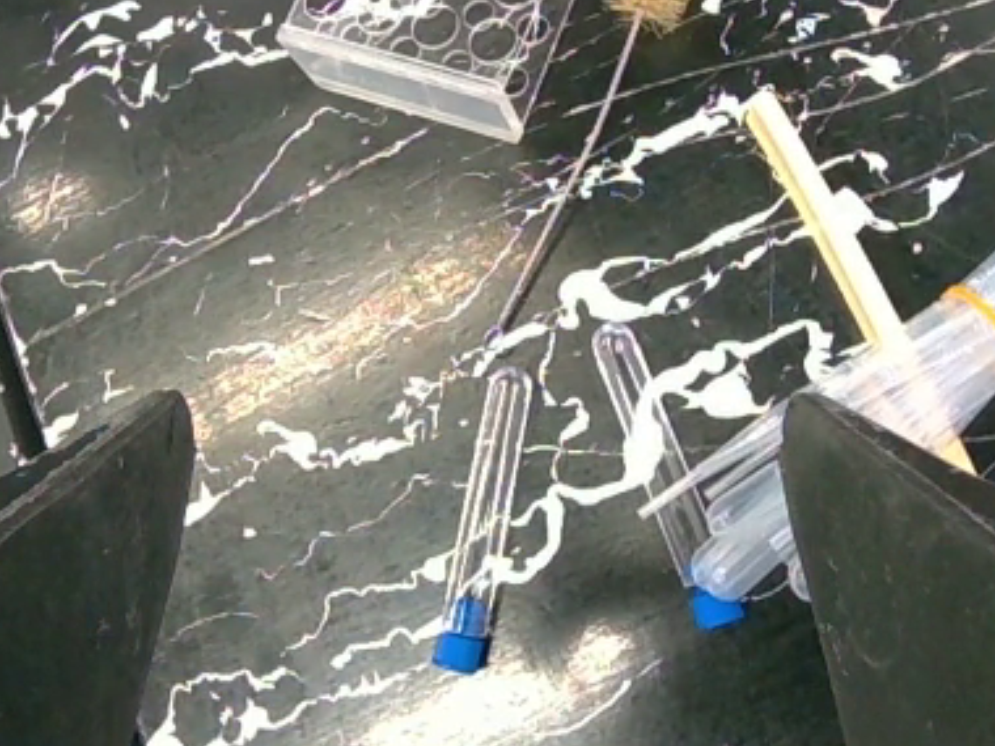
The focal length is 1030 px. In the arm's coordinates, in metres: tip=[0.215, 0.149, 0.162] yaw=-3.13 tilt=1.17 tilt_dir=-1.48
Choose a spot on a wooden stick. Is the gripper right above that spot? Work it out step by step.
Wooden stick: at (839, 247)
Where the gripper would land: (591, 500)
Offset right in the image ≈ 0.073 m
Offset up in the image ≈ 0.065 m
Image right, in the arm's axes = (cos(yaw), sin(yaw)) = (cos(-3.13), sin(-3.13)) = (-1.000, -0.012)
Image up, in the arm's axes = (-sin(yaw), cos(yaw)) = (0.012, -1.000)
Move = offset right × image right + offset up × image up = 0.073 × (-1.000, -0.012) + 0.065 × (0.012, -1.000) = (-0.072, -0.066) m
New position = tip + move = (0.215, 0.149) + (-0.072, -0.066) = (0.143, 0.083) m
Distance to move = √((-0.072)² + (-0.066)²) = 0.098 m
Lined up (within 0.02 m)? 0.098 ≥ 0.02, so no
